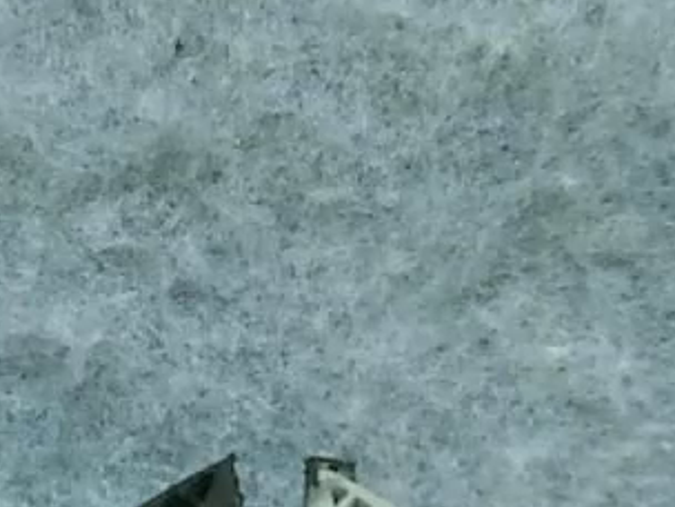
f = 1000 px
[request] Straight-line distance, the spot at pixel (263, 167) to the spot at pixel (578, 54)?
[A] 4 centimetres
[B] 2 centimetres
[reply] [A] 4 centimetres
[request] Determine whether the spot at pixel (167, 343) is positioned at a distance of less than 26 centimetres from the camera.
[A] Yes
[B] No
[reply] [A] Yes
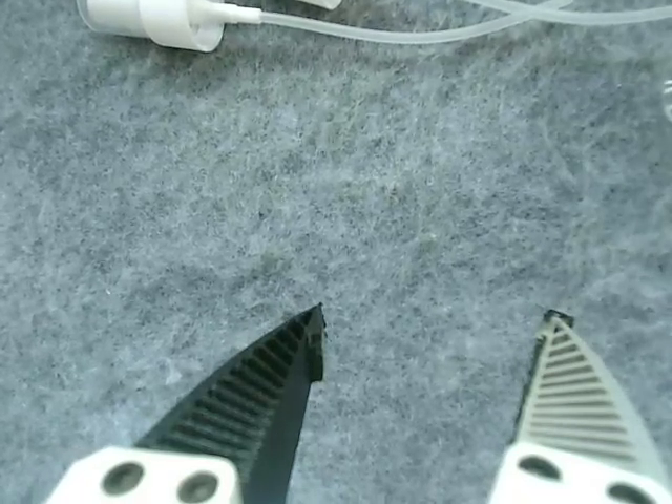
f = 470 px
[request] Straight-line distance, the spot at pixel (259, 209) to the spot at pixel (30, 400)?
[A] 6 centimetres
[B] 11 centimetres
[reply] [B] 11 centimetres
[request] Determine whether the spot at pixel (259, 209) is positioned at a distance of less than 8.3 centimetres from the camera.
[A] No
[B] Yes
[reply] [A] No
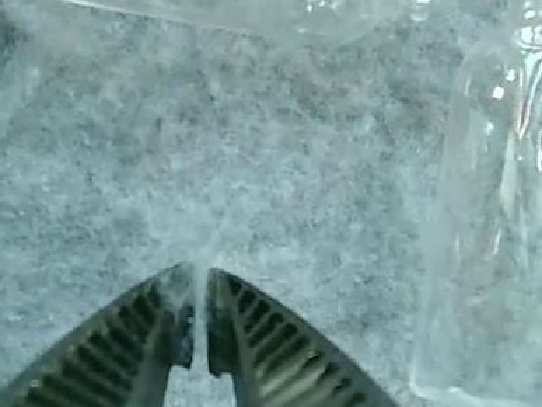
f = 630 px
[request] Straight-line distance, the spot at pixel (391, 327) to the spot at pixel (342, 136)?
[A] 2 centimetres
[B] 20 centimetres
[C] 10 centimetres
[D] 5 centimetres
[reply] [D] 5 centimetres
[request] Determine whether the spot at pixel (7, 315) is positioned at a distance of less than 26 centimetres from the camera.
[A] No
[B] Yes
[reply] [B] Yes
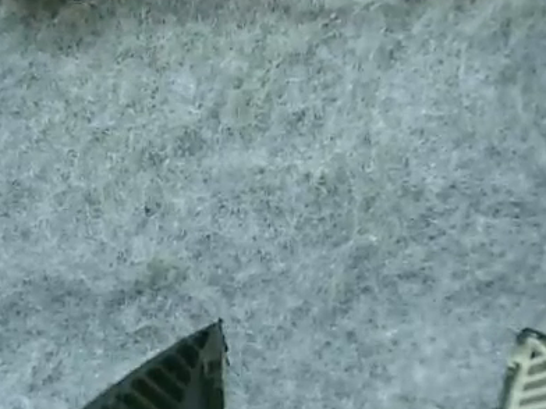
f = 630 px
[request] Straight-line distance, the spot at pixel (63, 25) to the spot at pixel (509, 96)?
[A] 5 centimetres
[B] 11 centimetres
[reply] [B] 11 centimetres
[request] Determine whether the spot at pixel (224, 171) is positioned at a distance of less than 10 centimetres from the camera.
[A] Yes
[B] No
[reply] [B] No
